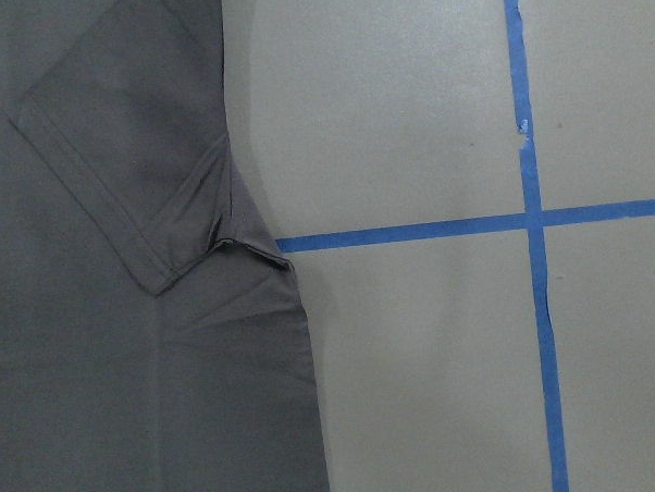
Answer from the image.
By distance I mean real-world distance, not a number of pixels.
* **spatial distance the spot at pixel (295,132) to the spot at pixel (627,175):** 21.1 centimetres
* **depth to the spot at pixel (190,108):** 34.3 centimetres
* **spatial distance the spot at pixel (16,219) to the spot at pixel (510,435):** 36.8 centimetres
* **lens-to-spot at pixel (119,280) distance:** 35.0 centimetres
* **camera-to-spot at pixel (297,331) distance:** 33.3 centimetres
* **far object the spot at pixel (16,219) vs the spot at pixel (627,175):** the spot at pixel (16,219)
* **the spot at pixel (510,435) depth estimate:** 31.6 centimetres
